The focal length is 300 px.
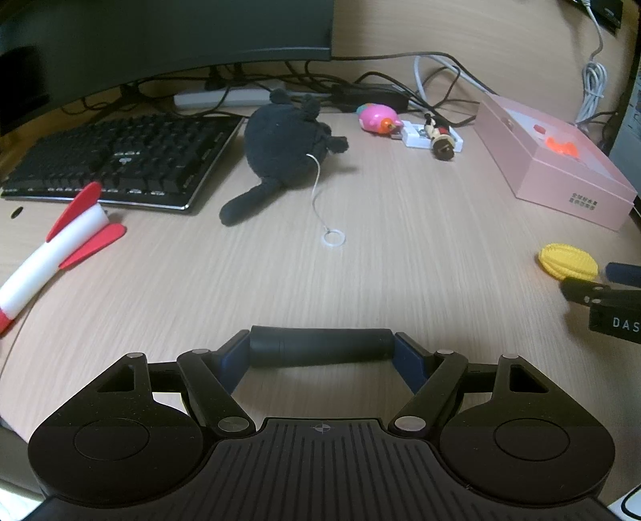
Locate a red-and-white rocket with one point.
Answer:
(52,253)

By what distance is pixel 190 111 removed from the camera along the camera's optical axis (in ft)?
1.349

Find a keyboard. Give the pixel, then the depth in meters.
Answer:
(116,160), 0.253 meters

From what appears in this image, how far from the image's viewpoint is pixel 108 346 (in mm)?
153

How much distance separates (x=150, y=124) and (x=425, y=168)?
31.0cm

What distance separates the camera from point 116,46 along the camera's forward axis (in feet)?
0.871

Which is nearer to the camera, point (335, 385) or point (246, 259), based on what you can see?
point (335, 385)

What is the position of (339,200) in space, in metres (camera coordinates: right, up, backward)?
(0.015, 0.054, -0.253)

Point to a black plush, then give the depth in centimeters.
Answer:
(281,152), 22.7 centimeters

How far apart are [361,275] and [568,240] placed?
0.238m

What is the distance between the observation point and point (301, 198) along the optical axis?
0.252 m

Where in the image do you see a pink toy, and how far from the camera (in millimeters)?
(379, 118), 323 millimeters

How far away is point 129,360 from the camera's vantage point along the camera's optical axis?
0.268 feet

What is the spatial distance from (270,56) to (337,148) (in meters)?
0.180

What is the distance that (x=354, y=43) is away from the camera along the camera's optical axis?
0.385 meters

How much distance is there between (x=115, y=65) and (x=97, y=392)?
46.5 centimetres

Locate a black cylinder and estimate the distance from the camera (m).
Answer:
(321,346), 0.145 m

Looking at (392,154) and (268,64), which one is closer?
(392,154)

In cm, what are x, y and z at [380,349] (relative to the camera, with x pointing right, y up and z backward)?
(3.1, -4.5, -14.9)

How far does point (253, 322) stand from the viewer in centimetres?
17.4

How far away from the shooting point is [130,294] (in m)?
0.181

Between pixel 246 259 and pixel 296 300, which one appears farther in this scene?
pixel 246 259
